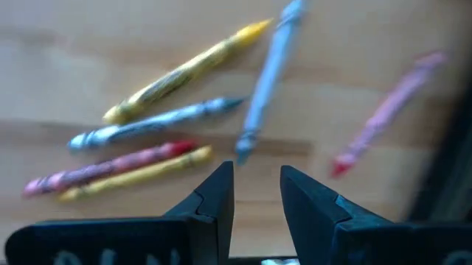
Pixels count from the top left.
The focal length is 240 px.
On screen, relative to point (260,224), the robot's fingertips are higher.
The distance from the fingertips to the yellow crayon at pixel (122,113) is 80mm.
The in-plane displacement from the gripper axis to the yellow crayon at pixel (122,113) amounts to 73mm to the left and 21mm up.
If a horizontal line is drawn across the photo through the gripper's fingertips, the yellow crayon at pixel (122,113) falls above it.
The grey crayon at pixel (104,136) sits 86mm from the gripper's fingertips.
